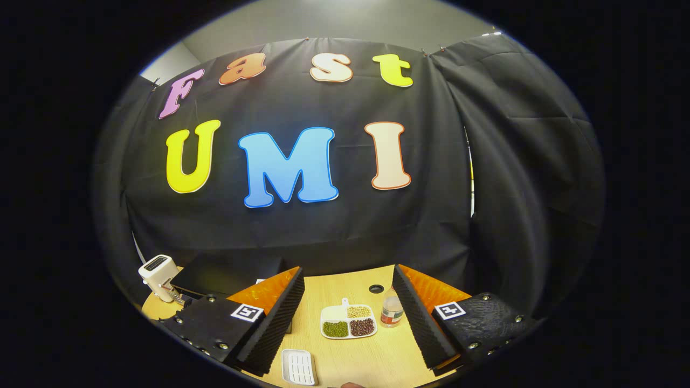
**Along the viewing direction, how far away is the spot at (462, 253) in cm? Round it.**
63 cm

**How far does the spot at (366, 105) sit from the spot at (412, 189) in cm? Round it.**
43 cm

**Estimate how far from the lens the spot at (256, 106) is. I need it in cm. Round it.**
49 cm

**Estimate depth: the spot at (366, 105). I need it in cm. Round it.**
59 cm

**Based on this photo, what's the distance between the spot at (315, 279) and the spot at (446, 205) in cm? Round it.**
64 cm

